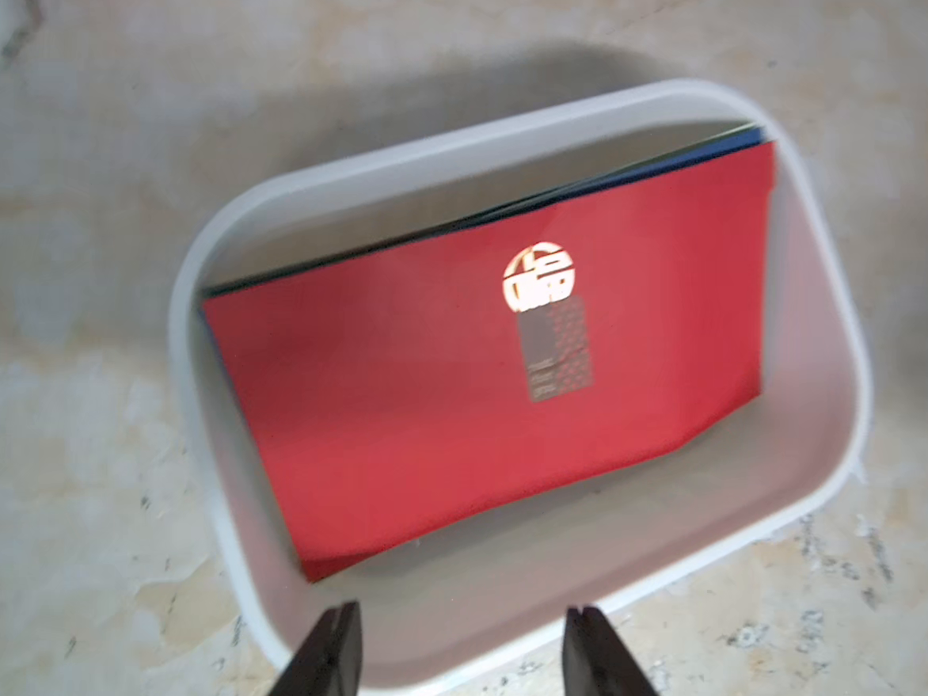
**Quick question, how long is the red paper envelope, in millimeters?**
207 mm

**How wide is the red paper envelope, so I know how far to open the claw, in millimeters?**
106 mm

